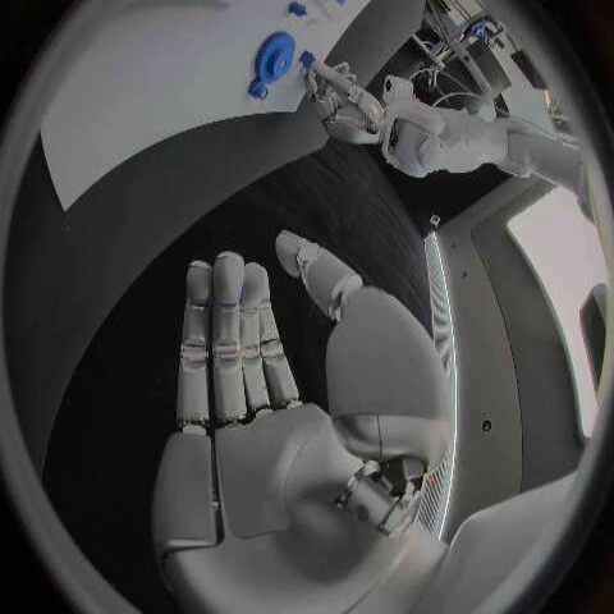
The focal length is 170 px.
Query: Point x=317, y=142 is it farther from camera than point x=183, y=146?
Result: yep
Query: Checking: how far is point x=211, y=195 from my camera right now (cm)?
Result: approximately 26.7 cm
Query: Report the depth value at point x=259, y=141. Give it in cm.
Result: approximately 26.8 cm
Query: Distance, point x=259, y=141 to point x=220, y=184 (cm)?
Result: approximately 10.1 cm
